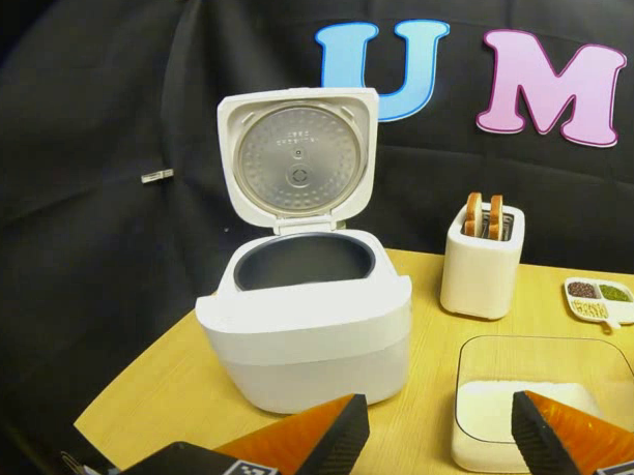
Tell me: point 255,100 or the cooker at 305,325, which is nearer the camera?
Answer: the cooker at 305,325
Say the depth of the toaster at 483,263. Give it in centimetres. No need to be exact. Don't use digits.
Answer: forty-five centimetres
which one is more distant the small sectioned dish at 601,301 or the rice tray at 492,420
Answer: the small sectioned dish
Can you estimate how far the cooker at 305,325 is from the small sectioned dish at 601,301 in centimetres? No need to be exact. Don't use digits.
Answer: fifty-six centimetres
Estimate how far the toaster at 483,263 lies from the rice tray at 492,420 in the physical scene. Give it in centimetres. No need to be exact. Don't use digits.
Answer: twenty-seven centimetres
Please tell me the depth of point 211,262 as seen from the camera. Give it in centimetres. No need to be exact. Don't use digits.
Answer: one hundred six centimetres
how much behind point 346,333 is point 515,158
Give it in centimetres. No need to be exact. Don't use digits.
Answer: thirty-four centimetres
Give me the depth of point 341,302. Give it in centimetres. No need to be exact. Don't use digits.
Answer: thirty centimetres
